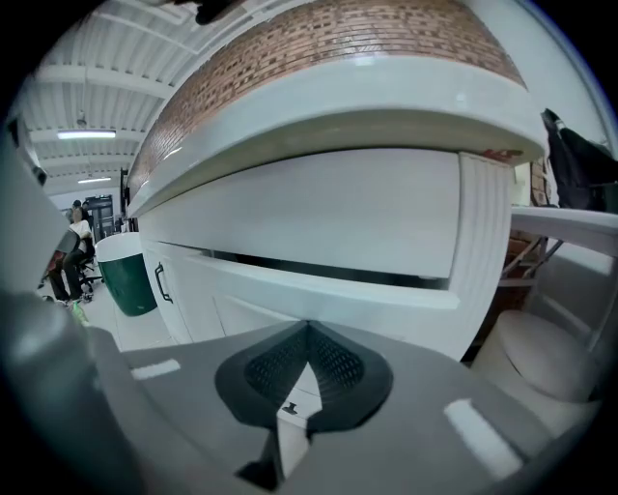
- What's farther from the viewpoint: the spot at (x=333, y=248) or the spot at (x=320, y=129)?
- The spot at (x=333, y=248).
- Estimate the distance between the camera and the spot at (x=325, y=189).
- Approximately 110mm.
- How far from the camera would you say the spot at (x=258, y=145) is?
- Approximately 100mm.
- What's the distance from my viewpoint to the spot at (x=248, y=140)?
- Approximately 94mm.
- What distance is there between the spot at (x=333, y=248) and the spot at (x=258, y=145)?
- Approximately 107mm.
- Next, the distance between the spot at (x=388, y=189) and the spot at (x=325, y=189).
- Approximately 47mm.
